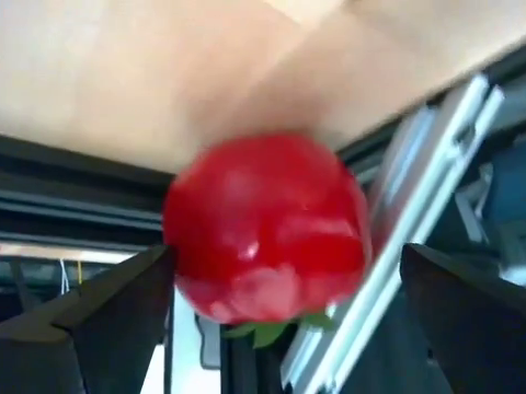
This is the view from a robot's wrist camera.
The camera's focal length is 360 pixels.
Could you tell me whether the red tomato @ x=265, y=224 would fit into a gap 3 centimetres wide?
no
